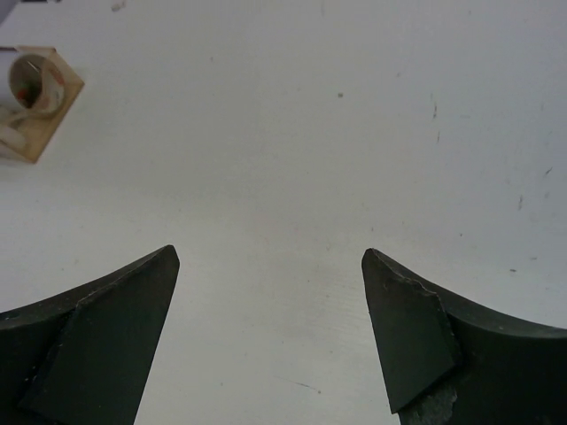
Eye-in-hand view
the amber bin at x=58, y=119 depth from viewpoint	51.4 cm
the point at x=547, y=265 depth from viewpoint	29.9 cm
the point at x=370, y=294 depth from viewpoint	13.8 cm
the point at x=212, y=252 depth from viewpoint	37.6 cm
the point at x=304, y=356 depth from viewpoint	31.3 cm
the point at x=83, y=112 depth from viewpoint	51.8 cm
